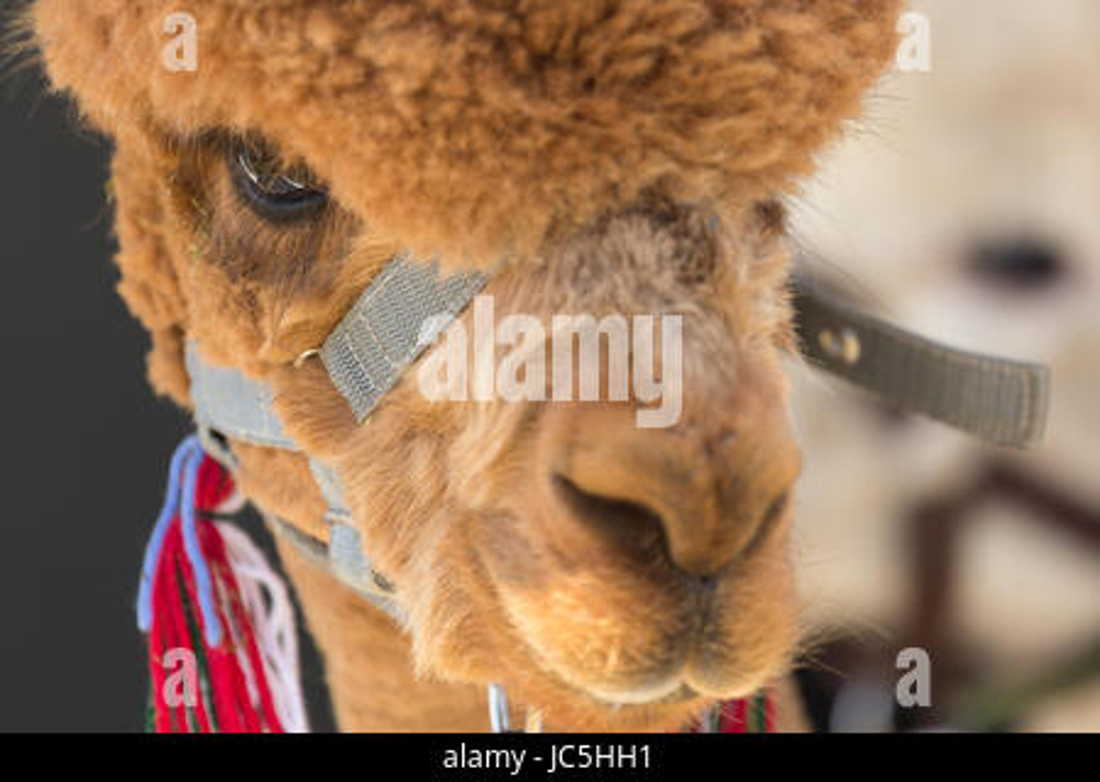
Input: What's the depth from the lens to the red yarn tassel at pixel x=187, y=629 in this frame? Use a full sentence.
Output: The distance between the lens and the red yarn tassel at pixel x=187, y=629 is 53.3 cm.
